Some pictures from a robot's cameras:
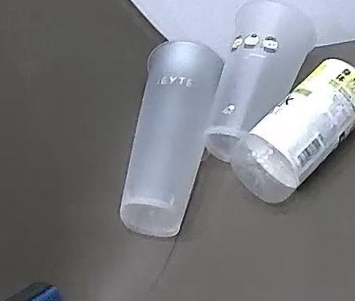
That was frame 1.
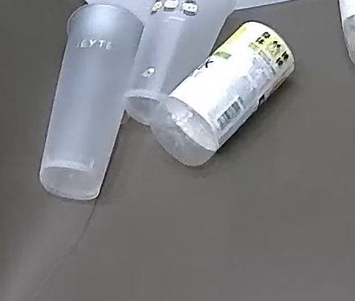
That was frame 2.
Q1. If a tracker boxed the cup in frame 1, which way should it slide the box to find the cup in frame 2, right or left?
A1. left

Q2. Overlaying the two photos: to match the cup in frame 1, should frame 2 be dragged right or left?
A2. right

